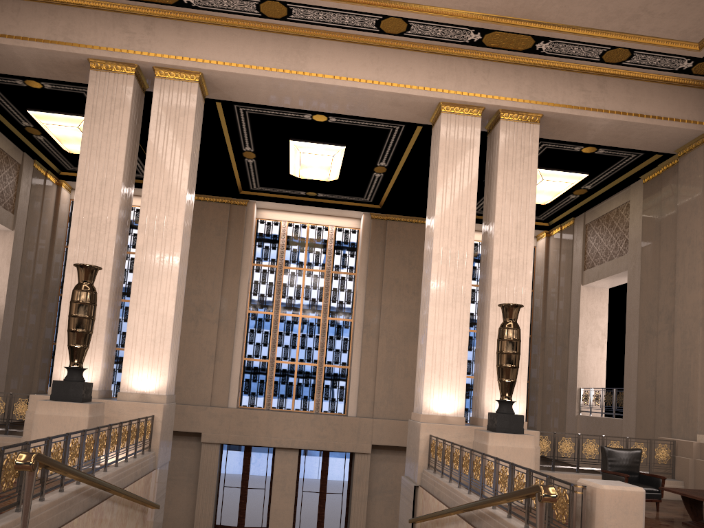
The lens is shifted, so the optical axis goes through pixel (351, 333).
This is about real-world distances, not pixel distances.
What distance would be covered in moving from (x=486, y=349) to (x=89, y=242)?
21.7 feet

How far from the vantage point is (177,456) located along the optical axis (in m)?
16.1

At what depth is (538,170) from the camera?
1315cm

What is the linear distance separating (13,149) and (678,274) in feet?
46.8

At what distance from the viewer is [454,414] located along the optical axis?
9861 mm

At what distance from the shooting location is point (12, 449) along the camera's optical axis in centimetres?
900

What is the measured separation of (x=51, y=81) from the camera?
10.6 metres

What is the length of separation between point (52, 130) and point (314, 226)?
280 inches

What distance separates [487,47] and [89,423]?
8493mm

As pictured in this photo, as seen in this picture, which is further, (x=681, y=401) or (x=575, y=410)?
(x=575, y=410)

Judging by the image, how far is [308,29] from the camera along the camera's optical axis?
995cm

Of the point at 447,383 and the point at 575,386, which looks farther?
the point at 575,386

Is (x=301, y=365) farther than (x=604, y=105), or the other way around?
(x=301, y=365)

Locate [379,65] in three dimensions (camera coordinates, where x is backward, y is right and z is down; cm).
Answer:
(-1007, 45, -445)

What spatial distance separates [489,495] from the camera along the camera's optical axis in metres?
8.16

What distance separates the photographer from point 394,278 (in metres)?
16.8

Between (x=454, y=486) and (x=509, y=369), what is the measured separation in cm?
189

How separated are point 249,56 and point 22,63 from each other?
380cm

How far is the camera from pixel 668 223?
11.8 m

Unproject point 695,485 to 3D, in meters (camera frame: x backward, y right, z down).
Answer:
(-9.87, 5.60, 2.47)

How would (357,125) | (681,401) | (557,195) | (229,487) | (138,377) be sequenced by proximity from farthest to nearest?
(229,487)
(557,195)
(357,125)
(681,401)
(138,377)

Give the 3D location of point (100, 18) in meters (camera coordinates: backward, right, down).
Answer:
(-9.66, -4.02, -5.02)

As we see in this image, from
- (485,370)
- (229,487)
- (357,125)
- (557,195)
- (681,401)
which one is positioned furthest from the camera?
(229,487)
